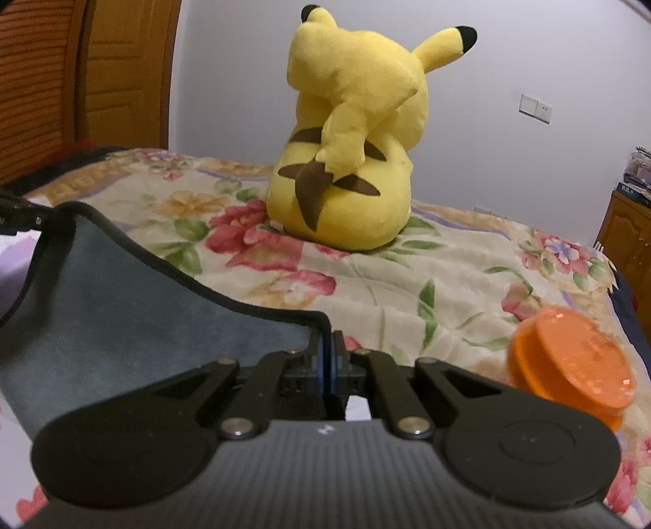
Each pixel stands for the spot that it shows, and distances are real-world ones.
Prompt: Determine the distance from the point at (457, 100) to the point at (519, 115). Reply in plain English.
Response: The point at (457, 100) and the point at (519, 115) are 31 centimeters apart.

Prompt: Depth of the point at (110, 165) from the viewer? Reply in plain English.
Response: The camera is separated from the point at (110, 165) by 61 centimeters.

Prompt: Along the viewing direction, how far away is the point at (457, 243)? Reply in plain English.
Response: The depth of the point at (457, 243) is 54 centimeters.

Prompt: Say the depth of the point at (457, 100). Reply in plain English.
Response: The point at (457, 100) lies at roughly 112 centimeters from the camera.

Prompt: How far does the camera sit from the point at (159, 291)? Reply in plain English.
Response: Judging by eye, the point at (159, 291) is 18 centimeters from the camera.

